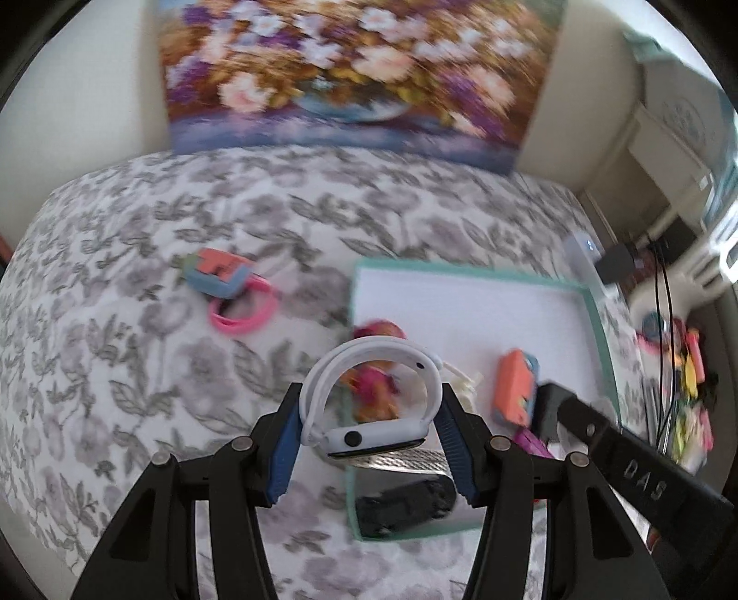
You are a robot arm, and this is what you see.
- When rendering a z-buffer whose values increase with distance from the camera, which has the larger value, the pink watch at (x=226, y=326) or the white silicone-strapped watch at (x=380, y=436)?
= the pink watch
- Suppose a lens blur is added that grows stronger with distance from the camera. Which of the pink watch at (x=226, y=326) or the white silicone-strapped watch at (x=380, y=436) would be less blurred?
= the white silicone-strapped watch
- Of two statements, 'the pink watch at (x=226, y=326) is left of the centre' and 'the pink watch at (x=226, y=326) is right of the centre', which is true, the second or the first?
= the first
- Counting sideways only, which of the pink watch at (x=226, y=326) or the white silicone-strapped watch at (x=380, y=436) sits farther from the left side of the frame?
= the white silicone-strapped watch
